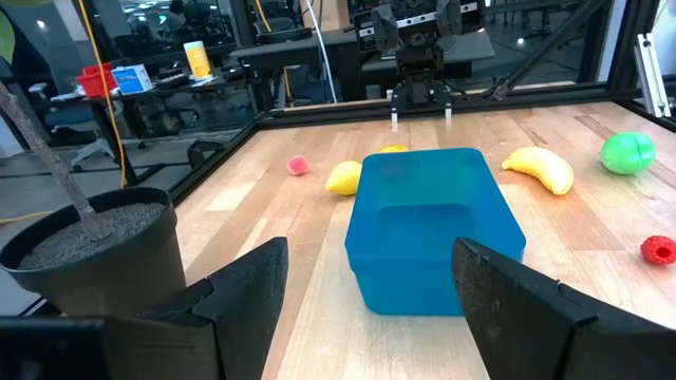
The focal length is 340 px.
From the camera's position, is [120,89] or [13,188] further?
[13,188]

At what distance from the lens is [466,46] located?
959 mm

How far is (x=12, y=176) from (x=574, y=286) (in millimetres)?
4989

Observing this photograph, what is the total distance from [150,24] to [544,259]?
4208 millimetres

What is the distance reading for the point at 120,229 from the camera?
0.950ft

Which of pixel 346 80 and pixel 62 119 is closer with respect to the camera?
pixel 346 80

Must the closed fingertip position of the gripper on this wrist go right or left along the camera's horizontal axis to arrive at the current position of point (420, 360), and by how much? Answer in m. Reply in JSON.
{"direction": "right", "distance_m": 0.045}

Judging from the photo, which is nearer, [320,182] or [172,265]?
[172,265]

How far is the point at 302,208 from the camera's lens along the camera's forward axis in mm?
446

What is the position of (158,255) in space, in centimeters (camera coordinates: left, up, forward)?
(14.8, -5.0, 27.5)

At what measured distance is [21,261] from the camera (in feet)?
0.858

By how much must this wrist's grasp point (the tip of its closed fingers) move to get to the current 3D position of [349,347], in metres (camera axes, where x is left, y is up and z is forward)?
(0.004, -0.095, 0.143)

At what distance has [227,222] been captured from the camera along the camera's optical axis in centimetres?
44.2

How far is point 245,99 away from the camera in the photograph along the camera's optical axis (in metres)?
3.738

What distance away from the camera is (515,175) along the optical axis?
441 millimetres

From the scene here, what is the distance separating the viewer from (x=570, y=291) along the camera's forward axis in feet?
0.227

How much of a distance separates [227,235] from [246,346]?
0.360 metres

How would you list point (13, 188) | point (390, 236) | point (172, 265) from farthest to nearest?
point (13, 188) → point (390, 236) → point (172, 265)

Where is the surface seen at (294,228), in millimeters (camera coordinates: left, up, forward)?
(56, -41, 405)

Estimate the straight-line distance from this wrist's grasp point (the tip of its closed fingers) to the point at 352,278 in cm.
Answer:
21.7

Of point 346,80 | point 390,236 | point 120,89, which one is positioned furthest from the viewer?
point 120,89

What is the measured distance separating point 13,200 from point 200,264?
3.869 metres

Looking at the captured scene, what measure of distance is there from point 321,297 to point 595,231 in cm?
26.8

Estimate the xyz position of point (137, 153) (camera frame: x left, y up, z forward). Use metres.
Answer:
(2.226, 0.443, 3.717)

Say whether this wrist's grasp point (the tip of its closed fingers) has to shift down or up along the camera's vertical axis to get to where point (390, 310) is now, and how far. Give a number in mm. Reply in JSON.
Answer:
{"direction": "down", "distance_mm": 73}

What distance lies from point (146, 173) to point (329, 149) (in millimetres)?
3044

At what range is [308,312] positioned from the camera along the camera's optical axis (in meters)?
0.287
